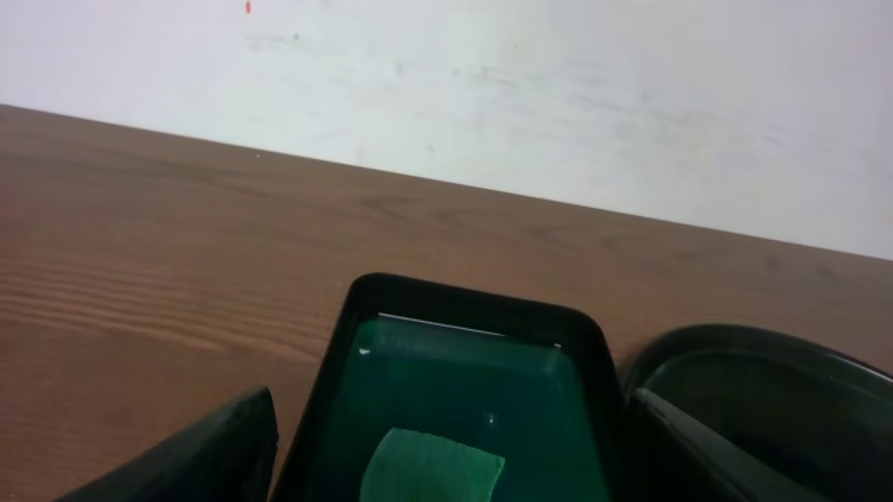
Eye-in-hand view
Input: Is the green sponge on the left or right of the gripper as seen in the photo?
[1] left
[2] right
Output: [1] left
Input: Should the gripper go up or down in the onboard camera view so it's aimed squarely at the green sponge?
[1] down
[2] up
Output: [1] down
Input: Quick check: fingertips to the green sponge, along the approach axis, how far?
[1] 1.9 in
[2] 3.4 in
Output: [2] 3.4 in
